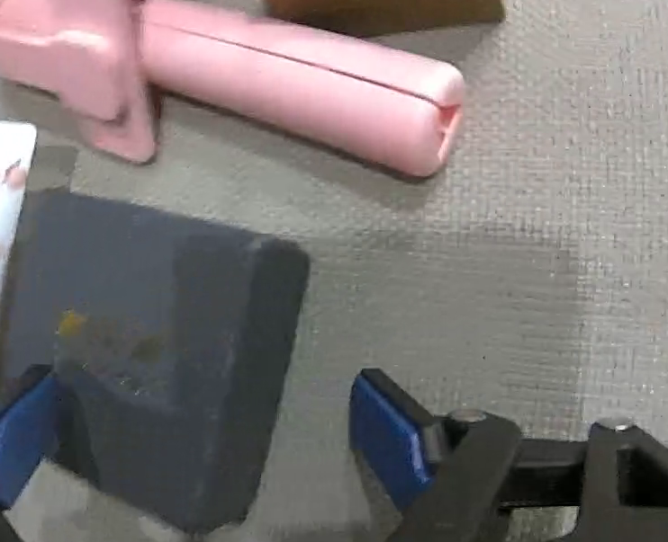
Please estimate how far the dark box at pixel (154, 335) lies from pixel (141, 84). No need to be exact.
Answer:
7 centimeters
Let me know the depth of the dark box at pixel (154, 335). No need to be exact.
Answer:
14 centimeters
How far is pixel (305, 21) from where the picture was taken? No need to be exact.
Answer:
16 centimeters
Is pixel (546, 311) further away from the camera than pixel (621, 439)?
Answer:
yes
